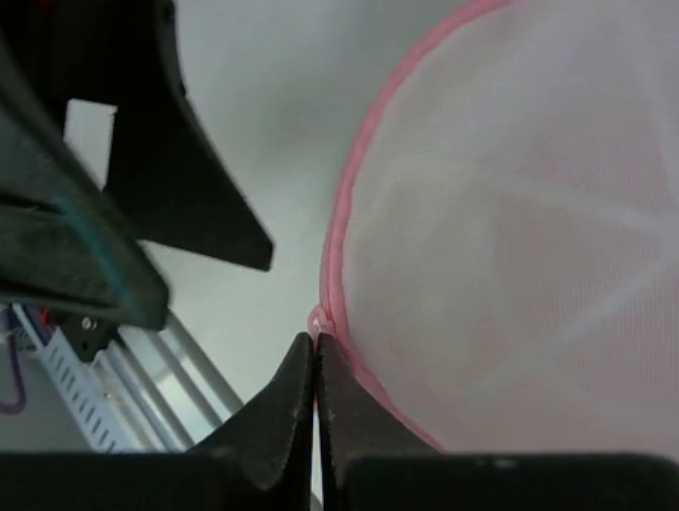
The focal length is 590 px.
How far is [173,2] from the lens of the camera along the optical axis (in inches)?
9.60

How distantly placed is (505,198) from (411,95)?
2.73 inches

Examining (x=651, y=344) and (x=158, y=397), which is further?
(x=158, y=397)

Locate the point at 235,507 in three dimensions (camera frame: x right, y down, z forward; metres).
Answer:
(-0.007, 0.017, 0.040)

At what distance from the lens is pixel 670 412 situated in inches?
9.20

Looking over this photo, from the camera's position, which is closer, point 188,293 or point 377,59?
point 377,59

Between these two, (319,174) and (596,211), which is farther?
(319,174)

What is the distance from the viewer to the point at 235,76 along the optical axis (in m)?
0.368

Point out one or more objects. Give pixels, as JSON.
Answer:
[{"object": "round white-mesh laundry bag", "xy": [566, 207]}]

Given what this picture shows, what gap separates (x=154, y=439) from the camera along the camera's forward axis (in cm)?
39.9

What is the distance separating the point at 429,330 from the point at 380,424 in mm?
193

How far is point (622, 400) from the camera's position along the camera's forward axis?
240mm

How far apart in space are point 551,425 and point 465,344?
0.050 metres

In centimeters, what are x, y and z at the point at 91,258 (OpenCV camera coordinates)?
(-6.0, 0.1, 14.1)

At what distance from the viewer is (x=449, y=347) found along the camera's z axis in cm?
27.4

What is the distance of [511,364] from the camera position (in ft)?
0.854

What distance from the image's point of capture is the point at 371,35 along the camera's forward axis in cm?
31.5

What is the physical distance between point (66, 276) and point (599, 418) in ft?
0.690
